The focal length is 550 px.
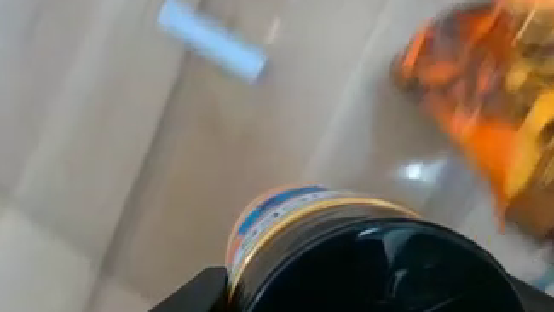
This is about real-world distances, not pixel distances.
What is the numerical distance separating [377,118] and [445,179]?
0.107 ft

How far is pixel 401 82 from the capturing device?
189mm

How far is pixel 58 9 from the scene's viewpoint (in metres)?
0.19

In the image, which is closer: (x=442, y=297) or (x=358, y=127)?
(x=442, y=297)

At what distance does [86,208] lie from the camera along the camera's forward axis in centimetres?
19.2

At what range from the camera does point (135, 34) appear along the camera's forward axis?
0.628ft

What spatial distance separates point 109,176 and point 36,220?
2.9 centimetres

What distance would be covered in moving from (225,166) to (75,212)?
0.05m

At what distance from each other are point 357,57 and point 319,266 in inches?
5.06

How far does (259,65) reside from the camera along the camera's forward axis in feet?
0.63

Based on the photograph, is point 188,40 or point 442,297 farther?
point 188,40

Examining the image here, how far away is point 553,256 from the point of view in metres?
0.19

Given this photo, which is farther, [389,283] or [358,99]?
[358,99]

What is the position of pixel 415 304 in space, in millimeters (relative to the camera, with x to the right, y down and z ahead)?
(19, 21, 76)

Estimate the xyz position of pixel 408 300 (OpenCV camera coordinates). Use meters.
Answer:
(0.018, 0.020, 0.076)

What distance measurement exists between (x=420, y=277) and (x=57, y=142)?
151 millimetres

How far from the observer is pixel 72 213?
0.19m

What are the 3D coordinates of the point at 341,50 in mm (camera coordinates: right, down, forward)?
(23, -36, 192)

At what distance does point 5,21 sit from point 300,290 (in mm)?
162

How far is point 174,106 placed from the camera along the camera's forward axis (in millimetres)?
192

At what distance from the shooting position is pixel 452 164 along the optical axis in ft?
0.63
